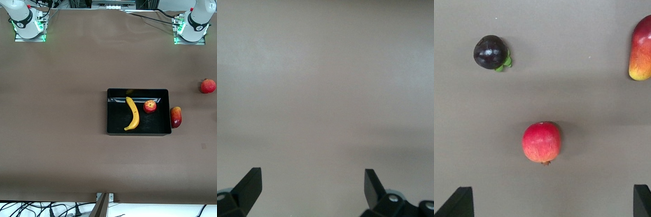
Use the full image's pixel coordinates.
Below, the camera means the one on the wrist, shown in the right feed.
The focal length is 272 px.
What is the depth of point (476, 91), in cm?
55.1
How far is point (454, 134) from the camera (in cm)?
57.7
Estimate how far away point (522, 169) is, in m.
0.595
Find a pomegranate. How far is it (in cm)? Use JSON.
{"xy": [542, 141], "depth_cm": 50.7}
